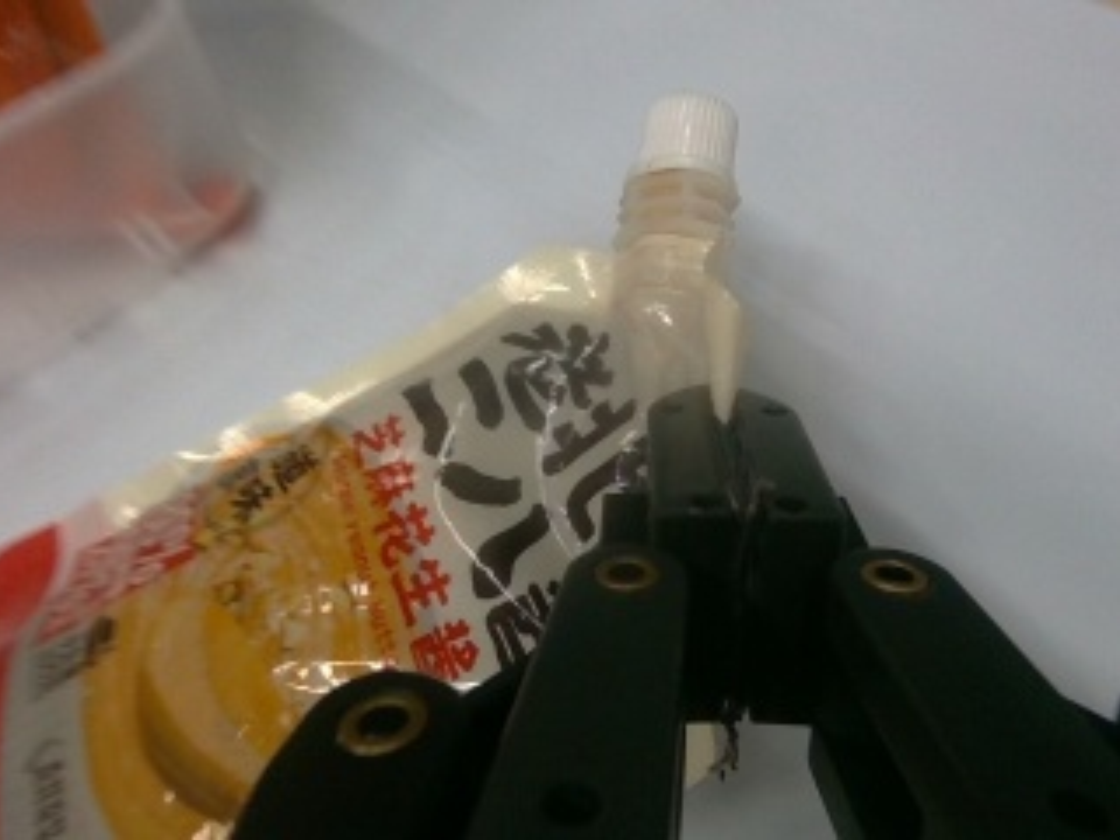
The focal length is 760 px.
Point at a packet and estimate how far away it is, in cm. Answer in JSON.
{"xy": [337, 547], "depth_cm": 12.0}
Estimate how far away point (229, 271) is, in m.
0.180
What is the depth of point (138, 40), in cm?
14.2
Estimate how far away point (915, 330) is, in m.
0.160
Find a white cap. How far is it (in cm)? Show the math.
Position in the image: (687, 124)
Opposite edges: (645, 132), (732, 139)
Apparent span = √((732 - 645)² + (139 - 132)²) = 87 px
Actual span ≈ 1.4 cm
Distance = focal length · actual span / apparent span = 760 · 1.4 / 87 = 12.2 cm
